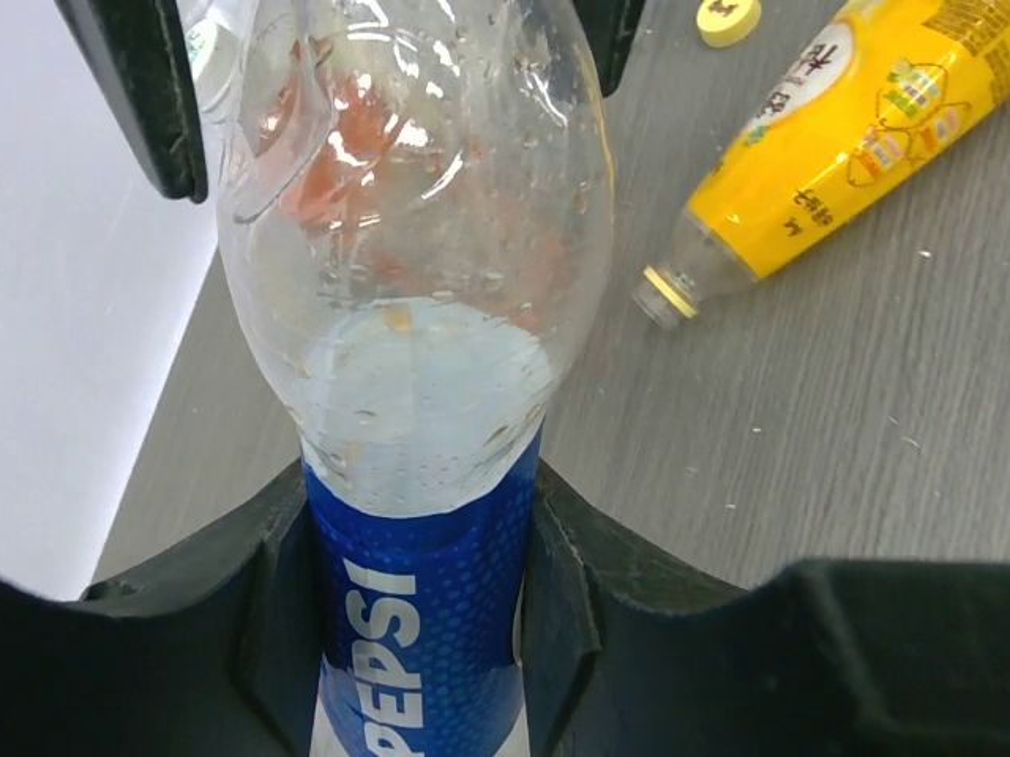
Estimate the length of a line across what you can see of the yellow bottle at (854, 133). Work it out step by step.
True span ≈ 6.4 cm
Edge pixels: (795, 62), (896, 183)
Span in the image = √((896 - 795)² + (183 - 62)²) = 158 px
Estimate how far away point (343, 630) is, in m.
0.11
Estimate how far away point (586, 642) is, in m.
0.08
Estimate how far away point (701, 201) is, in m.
0.29
